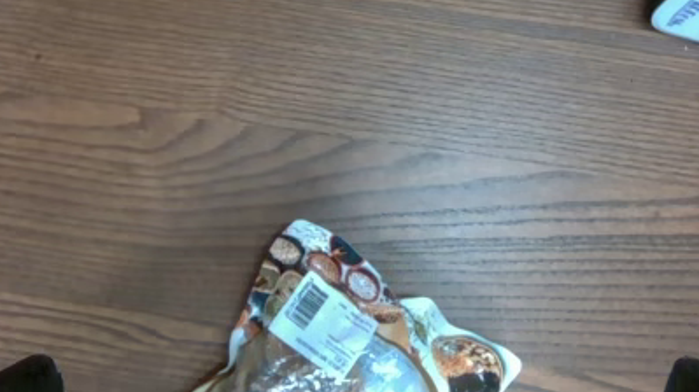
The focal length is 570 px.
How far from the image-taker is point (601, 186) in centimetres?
35.1

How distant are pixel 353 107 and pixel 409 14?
0.070m

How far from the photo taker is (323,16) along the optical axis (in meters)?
0.359

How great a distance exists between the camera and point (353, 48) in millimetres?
357

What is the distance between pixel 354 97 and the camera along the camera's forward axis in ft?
1.164

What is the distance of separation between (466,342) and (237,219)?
0.154 m

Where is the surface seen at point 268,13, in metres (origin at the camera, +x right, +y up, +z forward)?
(-0.051, 0.116, 0.359)

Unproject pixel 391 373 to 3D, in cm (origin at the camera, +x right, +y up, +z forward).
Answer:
(2.3, -9.6, 30.7)

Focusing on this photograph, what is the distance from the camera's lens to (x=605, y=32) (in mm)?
358

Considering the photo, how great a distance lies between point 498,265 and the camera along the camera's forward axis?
34.7 cm

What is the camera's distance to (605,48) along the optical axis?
0.357m

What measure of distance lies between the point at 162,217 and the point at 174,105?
70 millimetres

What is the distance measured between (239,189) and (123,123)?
0.084 m

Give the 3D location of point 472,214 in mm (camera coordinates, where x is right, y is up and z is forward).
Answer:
(75, -11, 349)

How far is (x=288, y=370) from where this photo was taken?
0.308 metres

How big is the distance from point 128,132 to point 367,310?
183 mm

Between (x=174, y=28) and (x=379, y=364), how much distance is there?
23.9 centimetres

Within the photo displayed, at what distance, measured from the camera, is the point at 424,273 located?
1.137 ft
